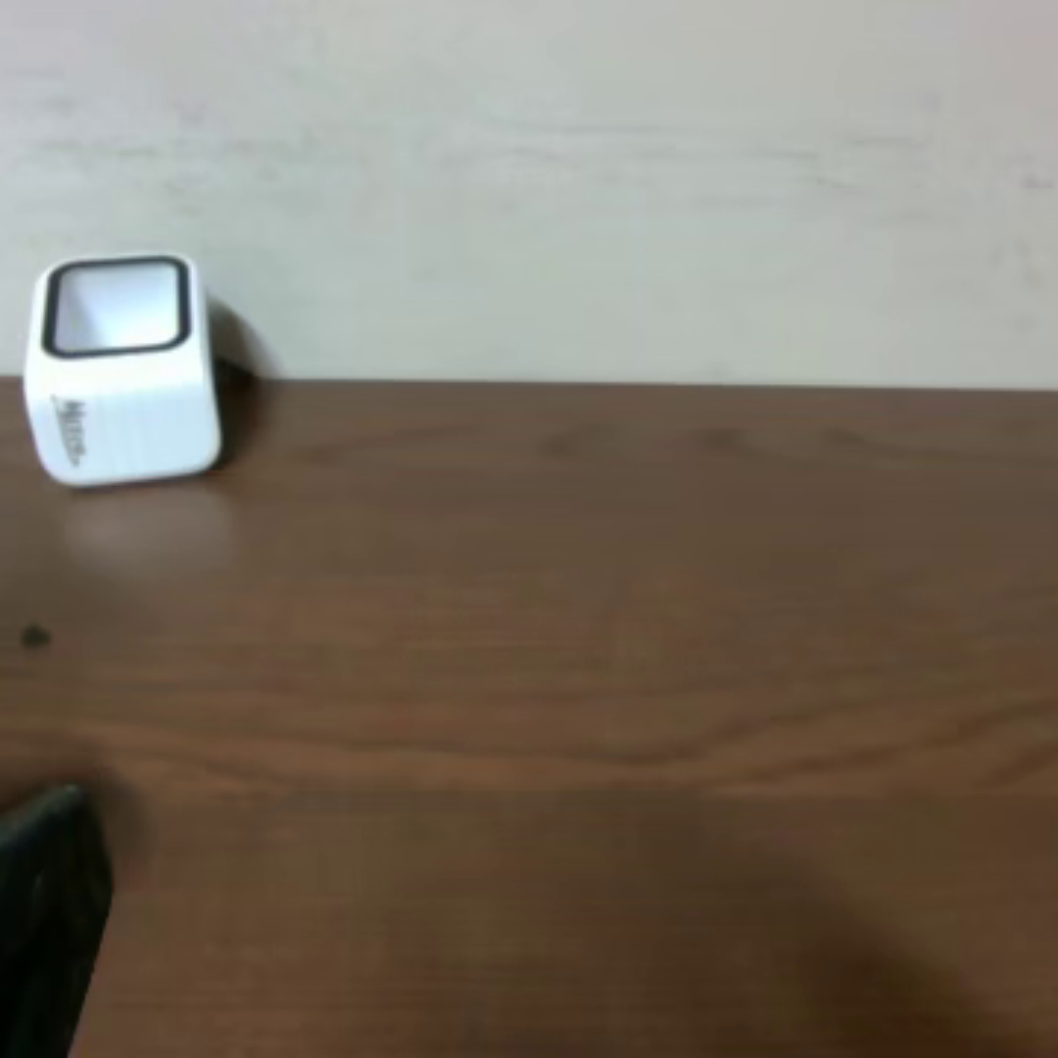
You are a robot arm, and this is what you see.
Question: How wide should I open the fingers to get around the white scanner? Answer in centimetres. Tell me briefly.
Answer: 8.5 cm or so.

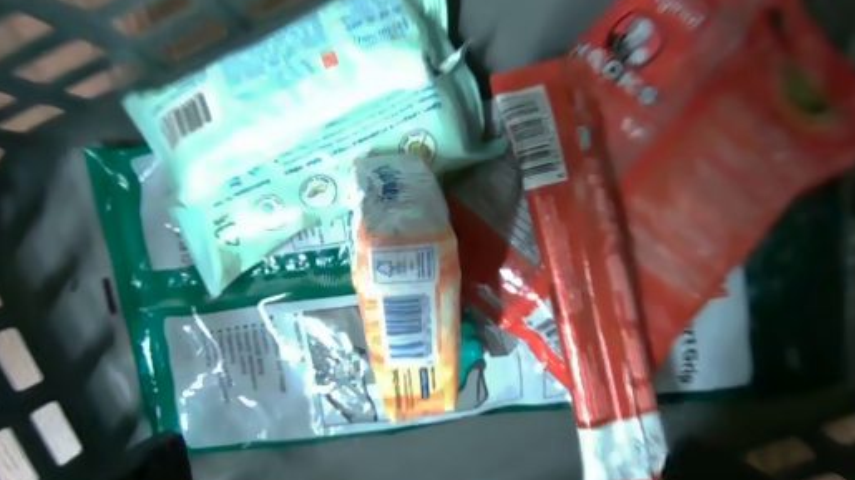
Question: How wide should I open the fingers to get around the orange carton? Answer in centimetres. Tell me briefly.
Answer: 2.9 cm or so.

